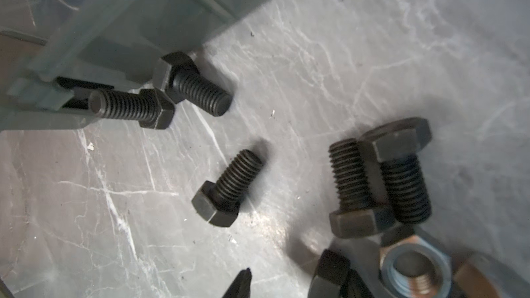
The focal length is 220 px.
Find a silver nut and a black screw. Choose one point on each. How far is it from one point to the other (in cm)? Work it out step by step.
Silver nut: at (415, 264), depth ~ 9.1 cm
Black screw: at (195, 88), depth ~ 10.9 cm
Difference across the image ~ 12.2 cm
Depth difference = 10.9 - 9.1 = 1.8 cm
Distance = sqrt(difference across the image**2 + depth difference**2) = sqrt(12.2**2 + 1.8**2) = 12.3 cm
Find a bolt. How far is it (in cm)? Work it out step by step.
Position in the image: (360, 219)
Opposite edges: (330, 157), (369, 235)
Size in the image = sqrt((369 - 330)**2 + (235 - 157)**2) = 87 px
Actual size ~ 3.1 cm
Distance = focal length * actual size / size in the image = 220 * 3.1 / 87 = 7.8 cm
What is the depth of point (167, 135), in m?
0.137
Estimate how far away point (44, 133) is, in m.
0.190
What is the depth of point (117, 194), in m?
0.159
